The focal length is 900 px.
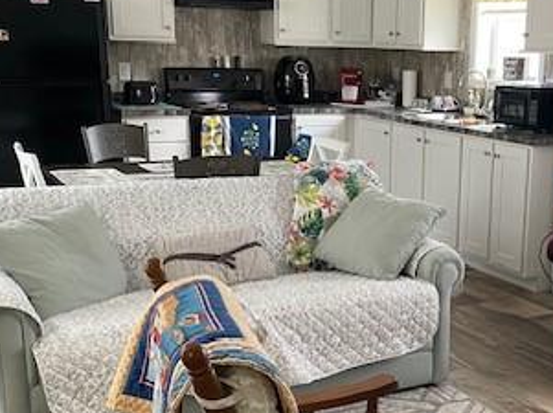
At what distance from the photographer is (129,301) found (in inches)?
137

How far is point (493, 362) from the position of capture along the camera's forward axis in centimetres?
407

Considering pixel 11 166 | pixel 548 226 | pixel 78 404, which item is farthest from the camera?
pixel 11 166

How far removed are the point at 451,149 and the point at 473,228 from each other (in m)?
0.54

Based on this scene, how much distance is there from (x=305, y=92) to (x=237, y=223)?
11.7 ft

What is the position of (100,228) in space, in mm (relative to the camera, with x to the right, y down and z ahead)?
(-683, 91, 3640)

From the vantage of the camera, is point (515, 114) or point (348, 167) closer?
point (348, 167)

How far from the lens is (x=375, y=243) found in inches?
147

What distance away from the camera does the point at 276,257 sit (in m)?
3.94

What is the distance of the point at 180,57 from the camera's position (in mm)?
7381

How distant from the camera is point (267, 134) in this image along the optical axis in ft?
22.3

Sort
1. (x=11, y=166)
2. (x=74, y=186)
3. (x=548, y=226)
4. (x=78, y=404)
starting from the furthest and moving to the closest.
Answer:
(x=11, y=166), (x=548, y=226), (x=74, y=186), (x=78, y=404)

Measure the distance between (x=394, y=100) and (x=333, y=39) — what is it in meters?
0.70

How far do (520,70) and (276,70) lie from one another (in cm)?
225

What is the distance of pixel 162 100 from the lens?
7.26 m

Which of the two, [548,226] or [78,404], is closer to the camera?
[78,404]

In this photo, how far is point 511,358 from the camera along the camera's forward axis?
411 centimetres

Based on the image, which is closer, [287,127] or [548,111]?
[548,111]

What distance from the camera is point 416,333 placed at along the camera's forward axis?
3.64m

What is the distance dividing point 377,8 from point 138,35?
1884 millimetres

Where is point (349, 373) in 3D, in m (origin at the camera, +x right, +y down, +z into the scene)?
(0.30, 0.68, 3.58)

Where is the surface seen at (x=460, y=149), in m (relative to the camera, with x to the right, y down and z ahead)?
(1.17, -0.37, 5.65)

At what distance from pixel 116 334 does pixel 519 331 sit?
7.42ft
